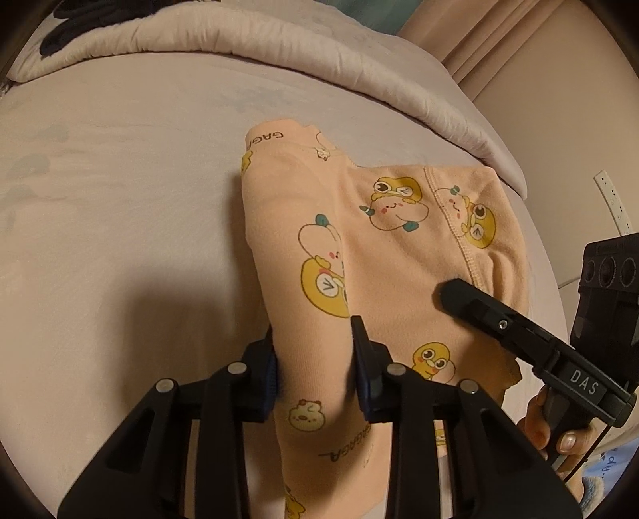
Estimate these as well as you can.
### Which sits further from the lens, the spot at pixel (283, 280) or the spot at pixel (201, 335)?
The spot at pixel (201, 335)

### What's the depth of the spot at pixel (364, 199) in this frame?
About 14.5 centimetres

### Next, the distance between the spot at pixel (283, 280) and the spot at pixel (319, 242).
About 2.5 centimetres

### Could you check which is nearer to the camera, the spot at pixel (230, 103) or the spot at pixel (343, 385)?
The spot at pixel (343, 385)

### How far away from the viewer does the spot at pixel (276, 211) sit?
About 10.7 centimetres

